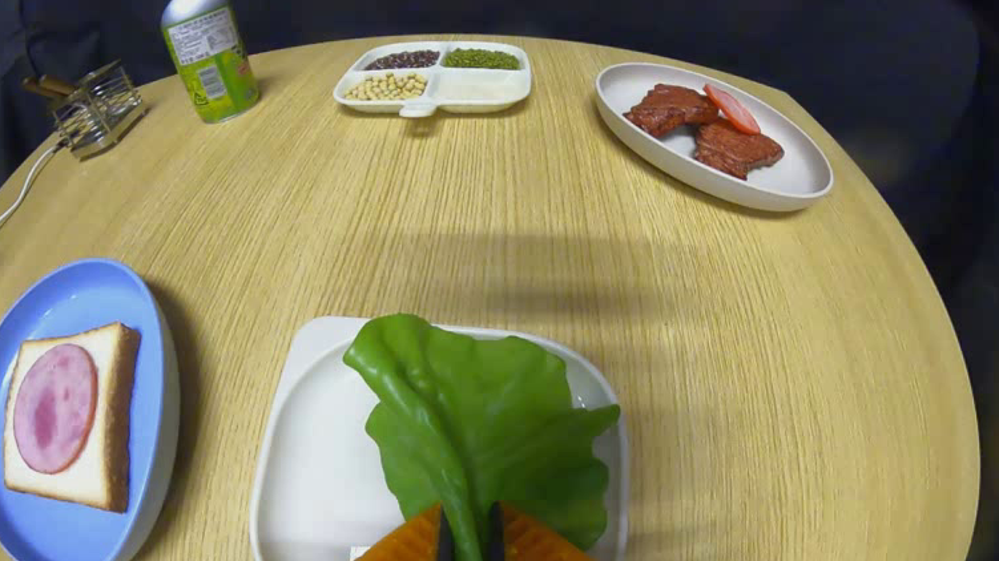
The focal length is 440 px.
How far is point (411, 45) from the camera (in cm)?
34.3
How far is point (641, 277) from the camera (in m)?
0.213
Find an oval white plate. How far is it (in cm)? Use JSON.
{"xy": [781, 180], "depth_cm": 24.8}
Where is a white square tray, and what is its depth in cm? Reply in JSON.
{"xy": [309, 464], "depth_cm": 16.2}
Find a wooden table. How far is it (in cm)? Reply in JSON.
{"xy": [542, 226], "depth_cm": 23.1}
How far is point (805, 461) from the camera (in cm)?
15.7
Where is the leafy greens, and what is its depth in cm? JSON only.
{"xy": [482, 426], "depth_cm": 14.9}
